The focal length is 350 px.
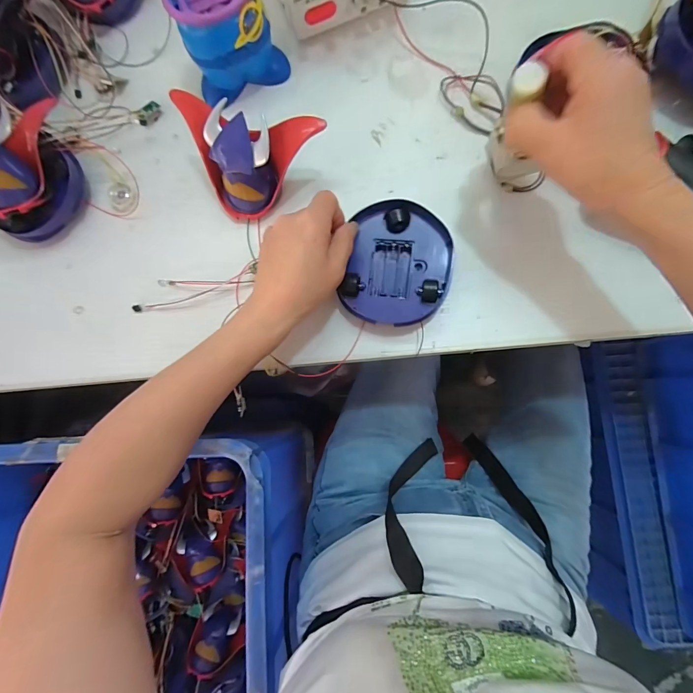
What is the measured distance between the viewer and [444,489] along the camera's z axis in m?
0.42

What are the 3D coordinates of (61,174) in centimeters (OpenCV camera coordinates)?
(-28.3, -17.0, 34.7)

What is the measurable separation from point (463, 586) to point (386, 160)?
40.9 cm

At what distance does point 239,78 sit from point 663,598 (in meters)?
1.00

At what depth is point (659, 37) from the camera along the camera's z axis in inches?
12.50

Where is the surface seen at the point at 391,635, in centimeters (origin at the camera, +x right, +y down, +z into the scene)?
(2.8, 18.3, 22.1)

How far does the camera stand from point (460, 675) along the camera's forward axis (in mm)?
210

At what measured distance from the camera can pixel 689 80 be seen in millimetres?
320

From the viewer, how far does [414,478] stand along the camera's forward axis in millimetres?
454

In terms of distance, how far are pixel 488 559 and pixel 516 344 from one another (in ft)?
0.66

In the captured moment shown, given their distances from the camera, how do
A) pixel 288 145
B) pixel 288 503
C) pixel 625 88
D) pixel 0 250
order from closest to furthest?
pixel 625 88
pixel 288 145
pixel 0 250
pixel 288 503

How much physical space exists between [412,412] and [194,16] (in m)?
0.49

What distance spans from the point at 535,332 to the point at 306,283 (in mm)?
217

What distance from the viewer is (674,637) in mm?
593

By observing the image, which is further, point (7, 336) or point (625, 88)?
point (7, 336)

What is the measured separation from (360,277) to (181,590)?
0.58 meters

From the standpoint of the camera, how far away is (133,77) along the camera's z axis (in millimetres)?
381

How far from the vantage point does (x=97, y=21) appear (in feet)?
1.24

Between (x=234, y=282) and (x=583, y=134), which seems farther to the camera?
(x=234, y=282)

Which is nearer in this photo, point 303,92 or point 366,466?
point 303,92

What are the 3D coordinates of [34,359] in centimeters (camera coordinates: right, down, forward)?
(-35.7, 1.5, 39.9)

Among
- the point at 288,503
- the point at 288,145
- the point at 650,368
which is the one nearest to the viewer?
the point at 288,145

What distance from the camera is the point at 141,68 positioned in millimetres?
383
